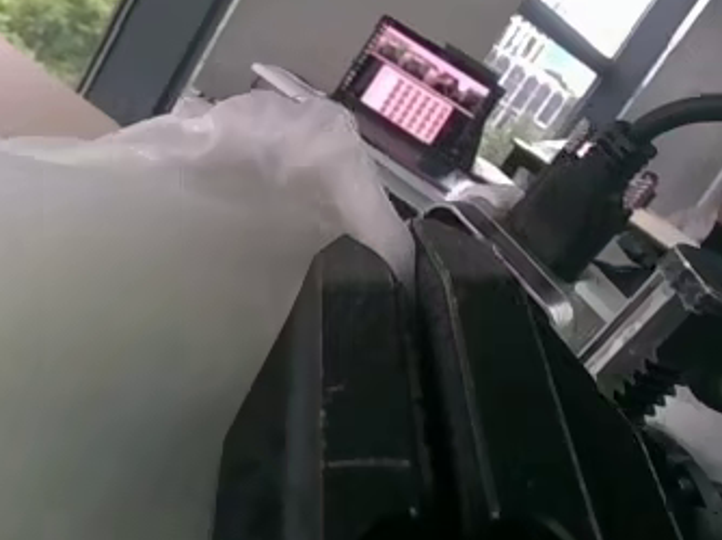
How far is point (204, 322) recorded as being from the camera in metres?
0.090

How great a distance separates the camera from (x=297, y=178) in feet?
0.329

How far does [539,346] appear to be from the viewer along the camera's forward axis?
72mm

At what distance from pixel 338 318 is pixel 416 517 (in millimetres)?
19

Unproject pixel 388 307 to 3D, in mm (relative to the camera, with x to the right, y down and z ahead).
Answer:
(2, 3, 74)

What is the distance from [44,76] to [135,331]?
0.650 m

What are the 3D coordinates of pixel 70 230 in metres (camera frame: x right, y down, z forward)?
(-0.031, -0.004, 0.089)

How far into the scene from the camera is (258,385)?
72 mm

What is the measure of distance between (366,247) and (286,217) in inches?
0.75

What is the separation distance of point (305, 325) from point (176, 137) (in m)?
0.042

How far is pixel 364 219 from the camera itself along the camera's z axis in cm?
8.8

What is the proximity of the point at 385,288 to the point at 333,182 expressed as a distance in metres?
0.024

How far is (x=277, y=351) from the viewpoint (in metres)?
0.074

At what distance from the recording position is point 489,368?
2.66 inches

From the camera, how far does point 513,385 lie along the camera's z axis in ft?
0.219

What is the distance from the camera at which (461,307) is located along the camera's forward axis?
0.074 meters

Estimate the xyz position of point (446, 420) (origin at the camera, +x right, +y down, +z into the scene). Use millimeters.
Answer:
(6, 11, 66)

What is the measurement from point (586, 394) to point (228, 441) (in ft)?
0.094
